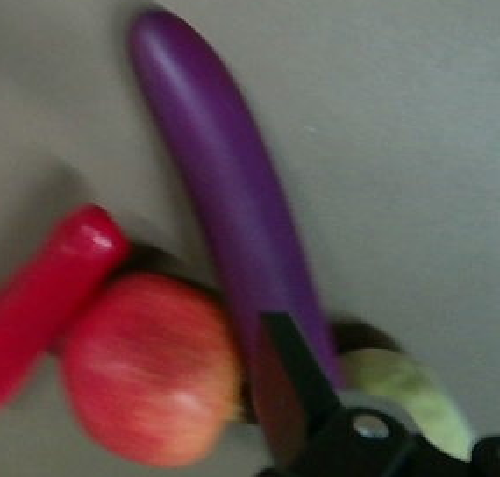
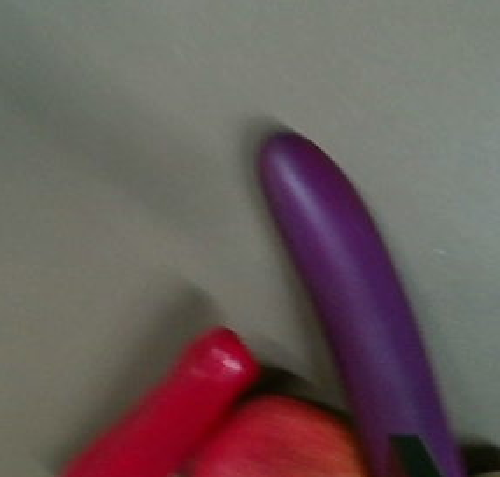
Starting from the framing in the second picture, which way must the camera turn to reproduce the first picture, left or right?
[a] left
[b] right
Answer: b
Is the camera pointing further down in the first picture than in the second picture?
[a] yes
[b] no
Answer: a
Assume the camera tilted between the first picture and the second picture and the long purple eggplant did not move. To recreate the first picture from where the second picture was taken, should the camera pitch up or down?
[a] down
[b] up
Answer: a
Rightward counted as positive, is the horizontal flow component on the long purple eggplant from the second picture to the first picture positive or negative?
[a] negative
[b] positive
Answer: a
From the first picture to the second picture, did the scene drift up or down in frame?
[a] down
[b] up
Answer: a
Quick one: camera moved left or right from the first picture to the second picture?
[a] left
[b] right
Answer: a
